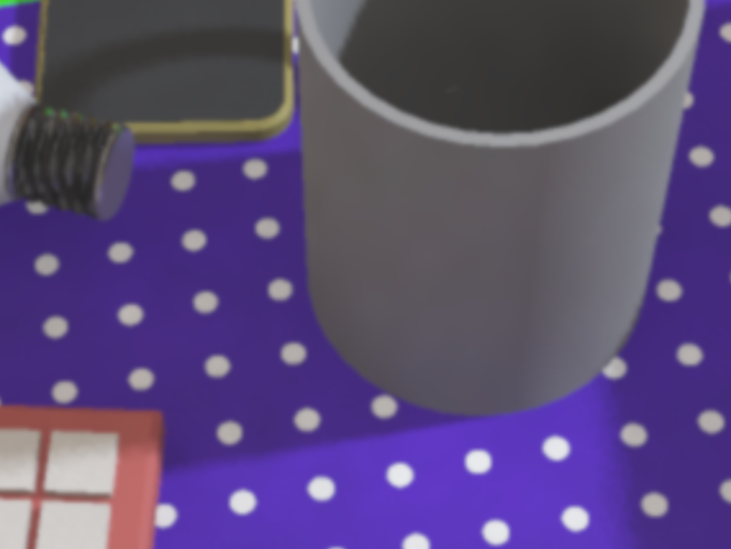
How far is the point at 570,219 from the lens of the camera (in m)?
0.466

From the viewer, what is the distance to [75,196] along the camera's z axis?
534 mm

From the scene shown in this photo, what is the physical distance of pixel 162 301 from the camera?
553mm

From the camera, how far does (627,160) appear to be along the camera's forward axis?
459mm

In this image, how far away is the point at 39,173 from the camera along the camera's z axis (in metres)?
0.531

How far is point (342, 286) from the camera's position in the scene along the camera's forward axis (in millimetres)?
513

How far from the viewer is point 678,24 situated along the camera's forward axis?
47.8 cm
